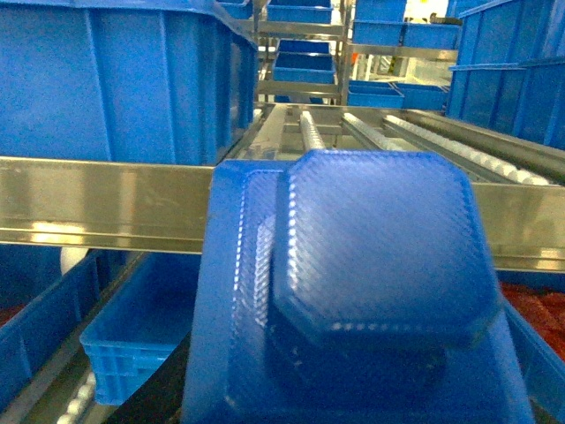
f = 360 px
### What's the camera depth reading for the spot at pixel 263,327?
roughly 62 millimeters

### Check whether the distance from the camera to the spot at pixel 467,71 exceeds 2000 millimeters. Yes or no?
no

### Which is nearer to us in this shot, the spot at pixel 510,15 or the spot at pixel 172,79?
the spot at pixel 172,79

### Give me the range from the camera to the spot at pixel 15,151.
roughly 357 millimeters

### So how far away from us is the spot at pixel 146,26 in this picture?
roughly 306 millimeters

